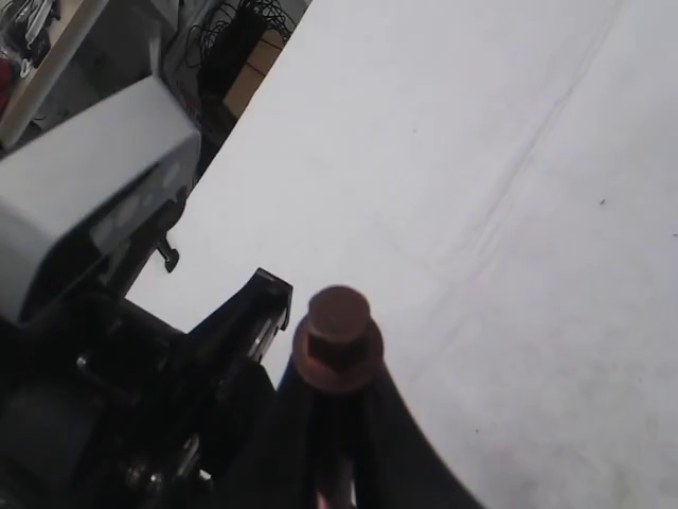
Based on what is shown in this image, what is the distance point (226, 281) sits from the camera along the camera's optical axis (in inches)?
20.84

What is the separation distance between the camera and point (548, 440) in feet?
1.028

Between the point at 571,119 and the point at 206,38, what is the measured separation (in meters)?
1.875

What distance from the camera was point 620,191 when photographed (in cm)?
35.1

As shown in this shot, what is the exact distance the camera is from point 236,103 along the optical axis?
1.673m

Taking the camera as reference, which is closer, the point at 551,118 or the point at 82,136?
the point at 82,136

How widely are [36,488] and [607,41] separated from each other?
43.9 centimetres

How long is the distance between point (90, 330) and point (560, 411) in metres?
0.271

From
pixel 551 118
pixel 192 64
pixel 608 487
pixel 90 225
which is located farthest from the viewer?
pixel 192 64

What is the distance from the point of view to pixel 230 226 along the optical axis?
0.558 metres

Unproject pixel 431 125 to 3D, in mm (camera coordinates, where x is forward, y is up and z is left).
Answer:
(464, 94, -80)

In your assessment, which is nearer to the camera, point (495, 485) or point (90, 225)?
point (90, 225)

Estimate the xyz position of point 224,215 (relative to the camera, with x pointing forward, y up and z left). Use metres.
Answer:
(0.570, 0.019, 0.124)

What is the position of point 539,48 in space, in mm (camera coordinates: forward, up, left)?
(434, 150, -162)

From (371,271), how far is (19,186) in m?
0.335

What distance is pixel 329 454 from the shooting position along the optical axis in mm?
103

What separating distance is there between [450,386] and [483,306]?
0.059 m

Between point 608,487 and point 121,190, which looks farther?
point 608,487

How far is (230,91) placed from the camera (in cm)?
171.6

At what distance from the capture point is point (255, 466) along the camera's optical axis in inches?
3.23

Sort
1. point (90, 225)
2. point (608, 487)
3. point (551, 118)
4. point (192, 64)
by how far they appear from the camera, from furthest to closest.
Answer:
1. point (192, 64)
2. point (551, 118)
3. point (608, 487)
4. point (90, 225)

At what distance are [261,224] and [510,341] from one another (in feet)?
0.910

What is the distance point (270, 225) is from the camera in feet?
1.728
